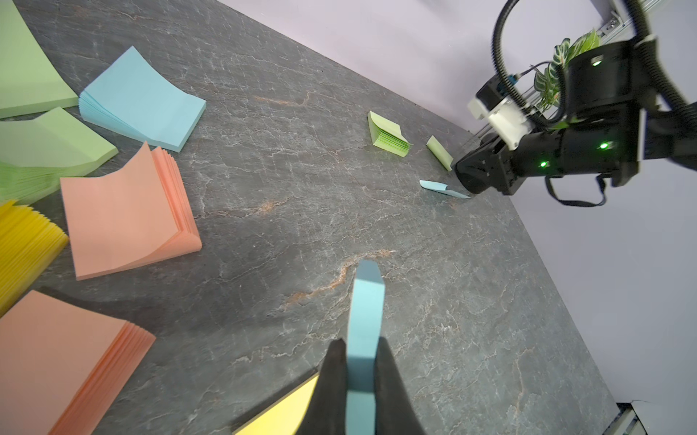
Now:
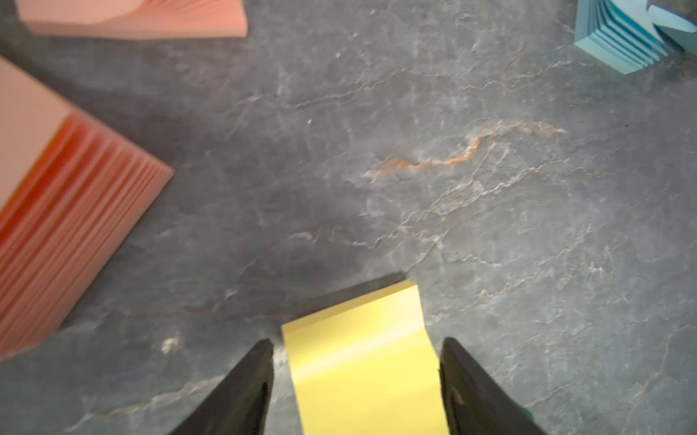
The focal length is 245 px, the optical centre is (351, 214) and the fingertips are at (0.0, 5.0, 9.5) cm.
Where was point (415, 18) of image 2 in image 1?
[295, 217]
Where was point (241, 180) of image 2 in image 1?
[198, 333]
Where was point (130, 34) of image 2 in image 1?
[133, 266]
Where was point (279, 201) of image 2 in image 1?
[224, 340]
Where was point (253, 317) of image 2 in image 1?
[210, 432]
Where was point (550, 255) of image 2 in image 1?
[412, 326]
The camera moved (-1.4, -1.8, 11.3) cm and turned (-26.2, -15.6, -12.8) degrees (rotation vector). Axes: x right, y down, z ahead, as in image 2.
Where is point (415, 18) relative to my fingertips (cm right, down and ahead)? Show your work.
Match in image 1: (295, 217)
Lens distortion: small, but non-square pixels can throw off triangulation
Depth by eye ≈ 15.1 cm
Right of the camera ≈ 3.9 cm
Down from the camera ≈ -11.3 cm
Offset = (right, down, depth) - fingertips = (3.9, -11.3, 15.1) - (0.0, 5.0, 9.5) = (3.9, -16.3, 5.6) cm
Would closing now pinch that exact spot? no
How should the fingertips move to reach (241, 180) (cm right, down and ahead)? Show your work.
Match in image 1: (198, 333)
Lens distortion: small
Without the rotation = (198, 333) rotated by (26.2, 15.6, 12.8) degrees = (280, 184)
Shift in x = 280 - 241 = 39 px
Pixels from centre = 280 - 351 = -71 px
Depth = (focal length · move right - pixels from centre · move ahead) / shift = (245 · (-1.4) - (-71) · 11.3) / 39 = (-343 - (-802.3)) / 39 = 459.3 / 39 = 11.8 cm
Right of the camera = (x - centre x) · depth / focal length = (241 - 351) · 11.8 / 245 = -5.3 cm
Down from the camera = (y - centre y) · depth / focal length = (180 - 214) · 11.8 / 245 = -1.6 cm
Offset = (right, down, depth) - fingertips = (-5.3, -1.6, 11.8) - (0.0, 5.0, 9.5) = (-5.3, -6.6, 2.3) cm
Would closing now pinch that exact spot? no
